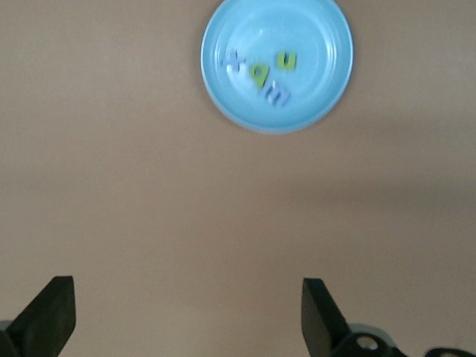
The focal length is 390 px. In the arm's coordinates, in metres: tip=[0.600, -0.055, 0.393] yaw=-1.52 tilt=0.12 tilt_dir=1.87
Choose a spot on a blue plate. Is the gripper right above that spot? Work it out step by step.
Blue plate: at (319, 22)
Where the gripper would land: (238, 163)
Error right in the picture: about 0.111 m
Error up in the picture: about 0.192 m
Picture right, in the arm's axes = (cos(yaw), sin(yaw)) = (cos(-1.52), sin(-1.52)) = (0.051, -0.999)
Picture up, in the arm's axes = (-sin(yaw), cos(yaw)) = (0.999, 0.051)
Move = error right * picture right + error up * picture up = 0.111 * (0.051, -0.999) + 0.192 * (0.999, 0.051) = (0.197, -0.101) m
Target = tip + move = (0.600, -0.055) + (0.197, -0.101) = (0.797, -0.156) m
Distance to move = sqrt(0.197^2 + (-0.101)^2) = 0.221 m
Lined up (within 0.02 m)? 0.221 >= 0.02, so no
